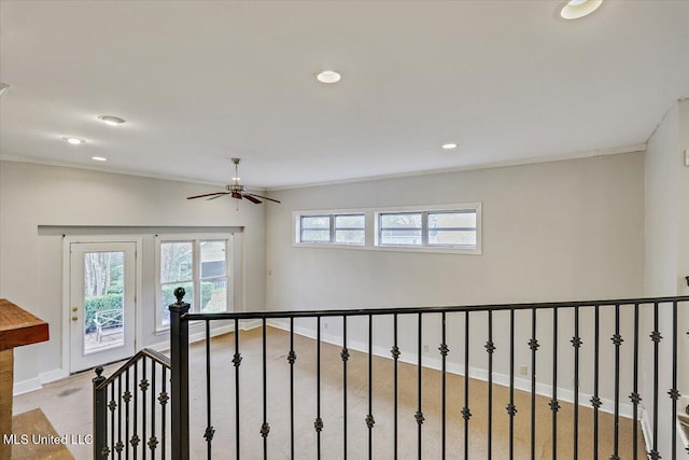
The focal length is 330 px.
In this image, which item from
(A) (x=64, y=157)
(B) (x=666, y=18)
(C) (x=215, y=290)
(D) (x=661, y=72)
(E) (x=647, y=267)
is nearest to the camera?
(B) (x=666, y=18)

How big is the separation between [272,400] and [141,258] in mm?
3249

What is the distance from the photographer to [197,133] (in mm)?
3111

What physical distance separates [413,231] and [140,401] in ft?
14.0

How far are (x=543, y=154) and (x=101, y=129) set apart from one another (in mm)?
4663

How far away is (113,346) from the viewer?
5.20 meters

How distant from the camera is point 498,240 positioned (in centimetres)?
447

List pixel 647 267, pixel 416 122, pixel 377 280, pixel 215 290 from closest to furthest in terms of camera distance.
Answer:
pixel 416 122 < pixel 647 267 < pixel 377 280 < pixel 215 290

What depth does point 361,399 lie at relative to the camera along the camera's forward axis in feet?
13.4

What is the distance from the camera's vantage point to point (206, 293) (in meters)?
6.47

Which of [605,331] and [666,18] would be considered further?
[605,331]

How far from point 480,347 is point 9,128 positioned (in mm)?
5737

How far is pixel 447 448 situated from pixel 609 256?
8.94 ft

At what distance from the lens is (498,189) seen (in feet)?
14.6

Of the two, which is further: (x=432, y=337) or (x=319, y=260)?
(x=319, y=260)

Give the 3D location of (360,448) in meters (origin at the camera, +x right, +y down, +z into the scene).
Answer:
(0.15, 2.09, 3.20)

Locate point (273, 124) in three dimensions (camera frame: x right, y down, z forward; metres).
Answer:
(-0.60, -0.90, 2.87)

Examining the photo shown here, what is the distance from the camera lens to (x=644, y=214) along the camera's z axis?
354 cm

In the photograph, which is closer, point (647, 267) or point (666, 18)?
point (666, 18)

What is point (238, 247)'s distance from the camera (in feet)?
22.6

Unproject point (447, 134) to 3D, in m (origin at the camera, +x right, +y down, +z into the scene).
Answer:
(0.96, -0.89, 3.12)

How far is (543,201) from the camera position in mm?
4148

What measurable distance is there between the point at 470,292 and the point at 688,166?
9.20 ft
